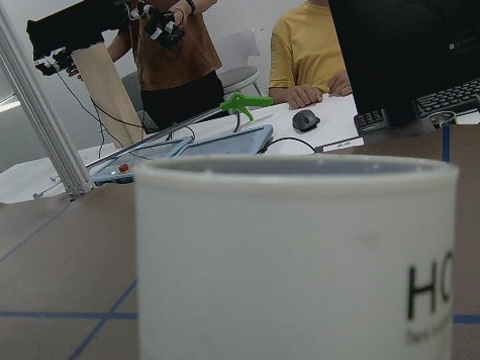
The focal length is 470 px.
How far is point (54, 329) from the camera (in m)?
0.614
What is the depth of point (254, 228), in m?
0.109
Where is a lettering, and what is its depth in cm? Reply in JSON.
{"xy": [436, 293], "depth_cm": 13.0}
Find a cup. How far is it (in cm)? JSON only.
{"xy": [286, 279], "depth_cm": 10.9}
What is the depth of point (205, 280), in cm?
11.3
